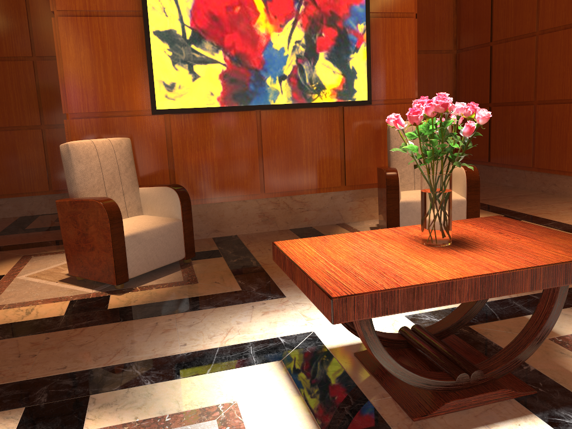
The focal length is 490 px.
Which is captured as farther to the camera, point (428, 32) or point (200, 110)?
point (428, 32)

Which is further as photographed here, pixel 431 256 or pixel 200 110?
pixel 200 110

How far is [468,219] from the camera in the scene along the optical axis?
238cm

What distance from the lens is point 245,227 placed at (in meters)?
4.58

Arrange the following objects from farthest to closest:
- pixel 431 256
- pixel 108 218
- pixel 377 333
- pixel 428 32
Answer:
pixel 428 32, pixel 108 218, pixel 377 333, pixel 431 256

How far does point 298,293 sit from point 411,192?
1611 mm

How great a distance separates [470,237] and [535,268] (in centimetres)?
42

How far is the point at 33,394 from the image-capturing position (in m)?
2.02

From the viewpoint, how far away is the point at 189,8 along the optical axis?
4.09 m

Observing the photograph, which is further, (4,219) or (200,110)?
(4,219)

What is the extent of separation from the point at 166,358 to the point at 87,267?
1.33 metres

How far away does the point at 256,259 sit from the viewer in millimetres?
3766

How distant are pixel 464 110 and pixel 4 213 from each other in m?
5.85

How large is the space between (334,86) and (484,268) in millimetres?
3121

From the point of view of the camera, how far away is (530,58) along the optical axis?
5925mm

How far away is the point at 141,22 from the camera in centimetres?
406

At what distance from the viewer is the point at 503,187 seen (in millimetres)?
6464

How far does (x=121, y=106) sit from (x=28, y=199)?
9.09 feet

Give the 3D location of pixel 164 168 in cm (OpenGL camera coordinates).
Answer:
(-105, 23, -428)

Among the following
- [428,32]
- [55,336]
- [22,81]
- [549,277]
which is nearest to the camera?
[549,277]

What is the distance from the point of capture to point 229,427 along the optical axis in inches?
68.6

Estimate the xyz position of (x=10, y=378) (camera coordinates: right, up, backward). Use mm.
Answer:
(-1199, -801, -2157)

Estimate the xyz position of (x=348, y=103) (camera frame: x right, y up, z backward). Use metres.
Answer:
(0.58, 0.85, -4.57)
